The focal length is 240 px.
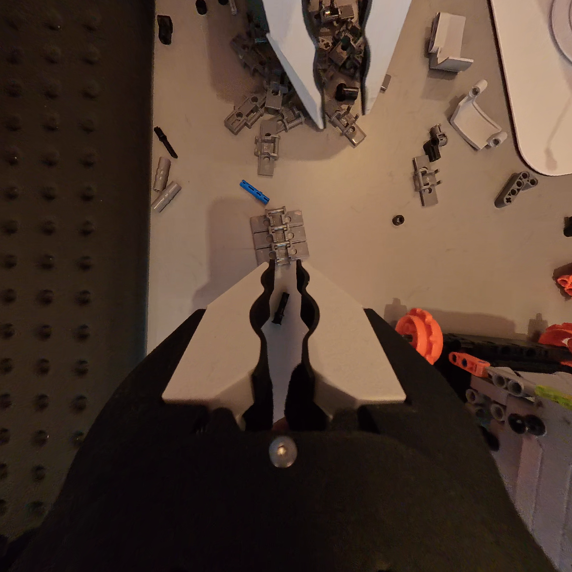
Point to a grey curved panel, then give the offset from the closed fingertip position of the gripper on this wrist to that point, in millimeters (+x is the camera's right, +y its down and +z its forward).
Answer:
(475, 122), offset (147, -113, 35)

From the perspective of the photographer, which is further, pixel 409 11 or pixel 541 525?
pixel 409 11

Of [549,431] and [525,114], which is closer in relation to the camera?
[549,431]

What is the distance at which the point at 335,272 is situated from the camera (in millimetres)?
182

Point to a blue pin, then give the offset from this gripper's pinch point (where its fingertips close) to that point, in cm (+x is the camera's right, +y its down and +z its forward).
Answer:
(254, 192), offset (-2.3, -5.3, 2.3)

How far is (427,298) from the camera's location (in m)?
0.185

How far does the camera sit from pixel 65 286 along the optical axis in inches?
5.93

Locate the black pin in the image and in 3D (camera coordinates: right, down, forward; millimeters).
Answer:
[281, 309], at (-4, 17, 174)

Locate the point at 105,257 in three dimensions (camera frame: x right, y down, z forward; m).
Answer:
(-0.115, -0.018, 0.154)

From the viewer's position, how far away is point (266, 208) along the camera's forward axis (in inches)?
7.08

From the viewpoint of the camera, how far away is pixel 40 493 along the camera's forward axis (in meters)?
0.146

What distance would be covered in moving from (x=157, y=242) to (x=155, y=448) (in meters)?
0.153

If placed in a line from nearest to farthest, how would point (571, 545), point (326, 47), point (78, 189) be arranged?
point (571, 545) < point (78, 189) < point (326, 47)

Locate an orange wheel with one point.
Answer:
[421,335]

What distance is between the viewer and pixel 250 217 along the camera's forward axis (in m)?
0.179

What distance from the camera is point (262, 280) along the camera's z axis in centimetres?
11.3

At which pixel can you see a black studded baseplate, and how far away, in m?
(74,216), 0.152 m

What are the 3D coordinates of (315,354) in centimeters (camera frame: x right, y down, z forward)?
(0.9, 2.2, 7.6)

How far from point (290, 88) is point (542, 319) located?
26.5 cm

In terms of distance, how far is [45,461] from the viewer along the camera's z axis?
14.7cm

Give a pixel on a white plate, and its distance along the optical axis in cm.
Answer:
(532,102), 19.0 cm

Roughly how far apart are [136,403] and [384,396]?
0.212 feet

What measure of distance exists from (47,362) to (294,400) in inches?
6.34
